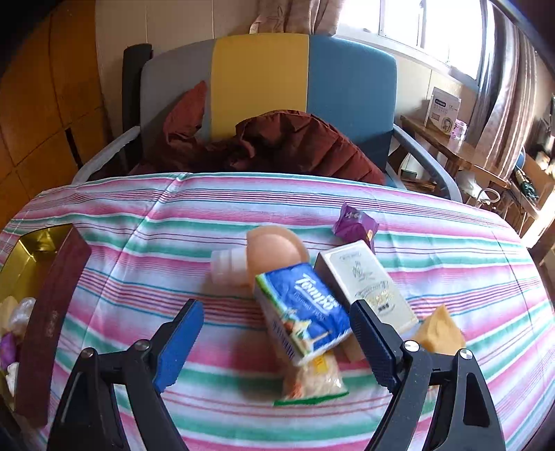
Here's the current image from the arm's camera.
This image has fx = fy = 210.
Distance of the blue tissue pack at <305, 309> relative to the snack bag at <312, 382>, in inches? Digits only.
2.3
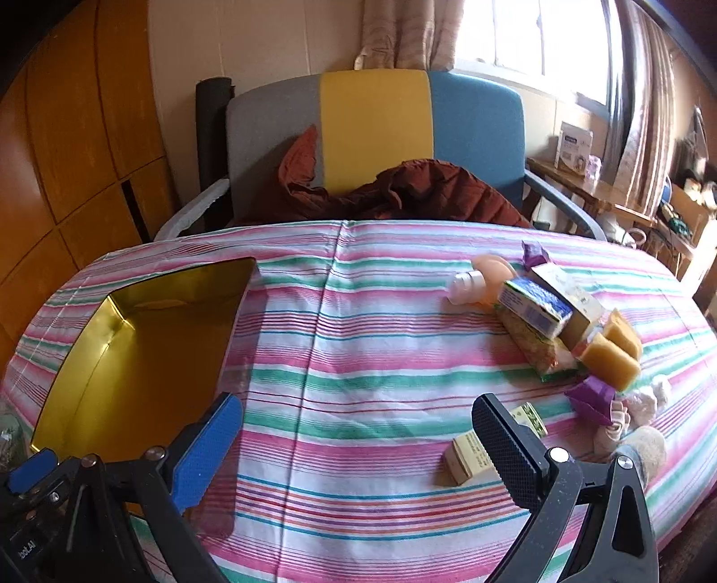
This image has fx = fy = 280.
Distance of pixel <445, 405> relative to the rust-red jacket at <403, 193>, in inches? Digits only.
20.4
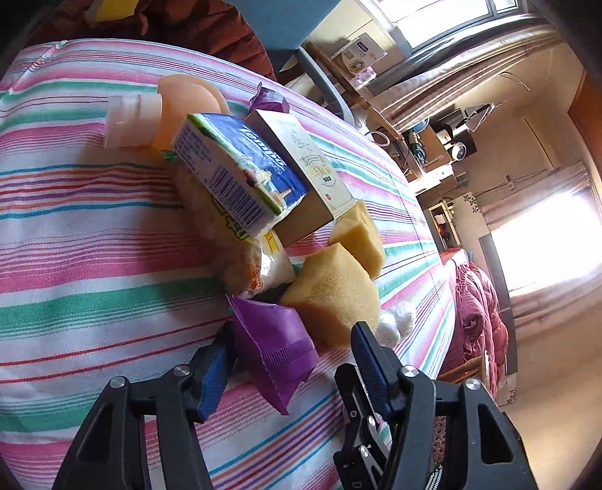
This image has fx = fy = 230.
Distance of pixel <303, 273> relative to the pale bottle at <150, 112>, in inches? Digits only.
5.4
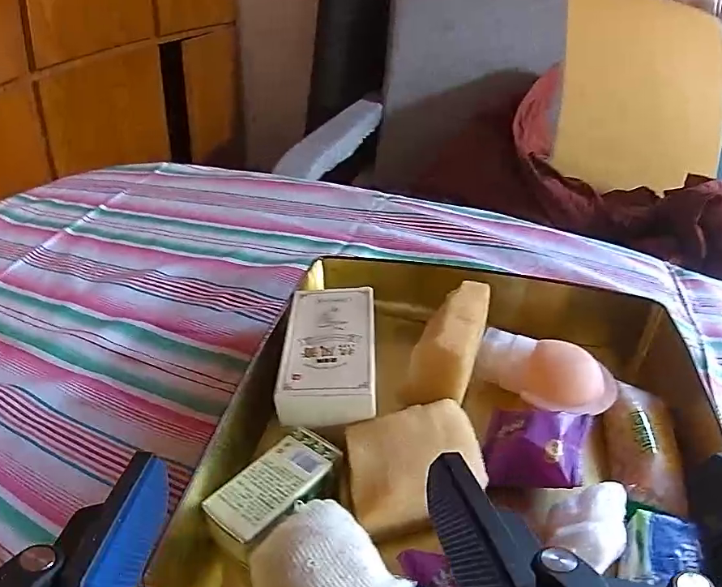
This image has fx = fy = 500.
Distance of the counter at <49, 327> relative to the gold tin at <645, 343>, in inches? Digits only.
19.1
